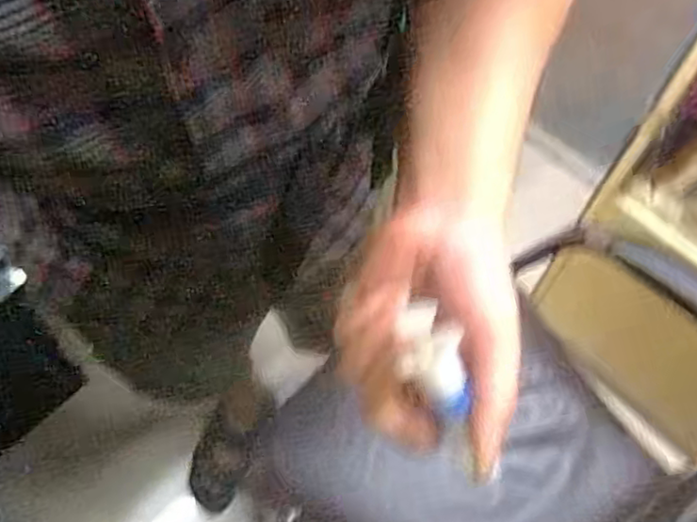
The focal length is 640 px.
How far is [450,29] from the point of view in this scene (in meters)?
0.383

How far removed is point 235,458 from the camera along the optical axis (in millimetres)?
1249

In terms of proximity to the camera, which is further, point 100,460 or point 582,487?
point 100,460

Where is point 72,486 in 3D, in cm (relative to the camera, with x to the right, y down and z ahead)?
(-53.0, 43.2, 115.4)

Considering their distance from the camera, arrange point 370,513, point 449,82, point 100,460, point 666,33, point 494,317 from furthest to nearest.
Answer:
point 100,460, point 666,33, point 370,513, point 449,82, point 494,317

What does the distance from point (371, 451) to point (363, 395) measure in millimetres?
554

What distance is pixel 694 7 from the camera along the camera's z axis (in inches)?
36.82

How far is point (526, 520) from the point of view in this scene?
85.3 centimetres

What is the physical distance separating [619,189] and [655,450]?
1.373 feet

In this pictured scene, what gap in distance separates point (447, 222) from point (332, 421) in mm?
579

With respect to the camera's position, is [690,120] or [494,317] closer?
[494,317]

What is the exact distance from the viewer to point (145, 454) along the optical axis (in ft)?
4.084

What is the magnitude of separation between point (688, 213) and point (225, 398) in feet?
2.897

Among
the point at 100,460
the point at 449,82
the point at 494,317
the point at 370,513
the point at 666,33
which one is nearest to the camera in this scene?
the point at 494,317

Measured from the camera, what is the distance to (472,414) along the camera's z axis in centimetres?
31.8

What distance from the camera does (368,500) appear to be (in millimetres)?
826

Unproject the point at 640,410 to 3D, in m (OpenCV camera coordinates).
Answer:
(0.385, 0.203, 0.884)

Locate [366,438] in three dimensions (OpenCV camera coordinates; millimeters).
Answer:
(21, 243, 859)

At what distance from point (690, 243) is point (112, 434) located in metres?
1.088

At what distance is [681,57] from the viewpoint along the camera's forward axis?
3.024 feet

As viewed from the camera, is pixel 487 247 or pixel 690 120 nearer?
pixel 487 247

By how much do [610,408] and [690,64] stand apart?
47.0cm

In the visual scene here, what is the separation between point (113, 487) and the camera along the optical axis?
1189 millimetres
